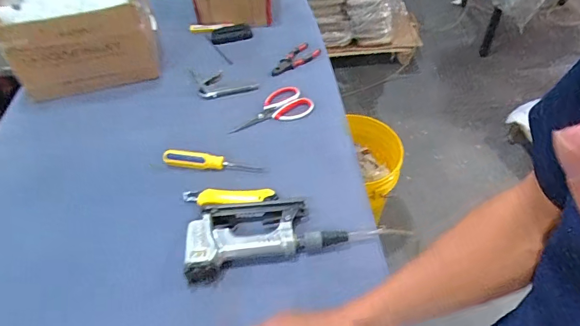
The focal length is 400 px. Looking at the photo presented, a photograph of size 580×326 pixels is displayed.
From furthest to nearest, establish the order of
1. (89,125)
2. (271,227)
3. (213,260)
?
1. (89,125)
2. (271,227)
3. (213,260)

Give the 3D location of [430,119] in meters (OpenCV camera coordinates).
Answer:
(0.671, -0.211, 1.908)

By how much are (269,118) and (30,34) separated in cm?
52.4

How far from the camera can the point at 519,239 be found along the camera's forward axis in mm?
375

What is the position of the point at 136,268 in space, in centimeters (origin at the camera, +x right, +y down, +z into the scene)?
(-25.4, 17.4, 65.8)

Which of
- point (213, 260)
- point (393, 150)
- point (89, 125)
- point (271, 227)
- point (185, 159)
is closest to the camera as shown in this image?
point (213, 260)

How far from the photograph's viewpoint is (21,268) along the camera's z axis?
703 mm

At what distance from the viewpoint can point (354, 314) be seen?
0.410 meters

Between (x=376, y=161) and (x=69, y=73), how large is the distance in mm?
1018

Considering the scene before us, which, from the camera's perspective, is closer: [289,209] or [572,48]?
[289,209]

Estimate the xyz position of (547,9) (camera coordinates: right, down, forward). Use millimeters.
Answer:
(1526, -908, 2357)

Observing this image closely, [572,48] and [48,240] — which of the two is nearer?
[48,240]

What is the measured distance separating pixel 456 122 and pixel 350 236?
1.487 meters

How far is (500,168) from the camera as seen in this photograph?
5.873 ft

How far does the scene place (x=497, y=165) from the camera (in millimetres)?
1788

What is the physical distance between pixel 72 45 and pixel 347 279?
0.746 metres

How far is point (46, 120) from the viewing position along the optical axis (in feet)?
2.995

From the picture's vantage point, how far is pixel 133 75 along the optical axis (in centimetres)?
97.8

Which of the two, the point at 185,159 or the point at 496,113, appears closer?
the point at 185,159

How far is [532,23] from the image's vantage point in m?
2.180

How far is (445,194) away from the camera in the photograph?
1794mm

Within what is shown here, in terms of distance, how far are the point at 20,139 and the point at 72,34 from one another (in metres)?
0.277

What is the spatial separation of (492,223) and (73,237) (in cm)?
68.2
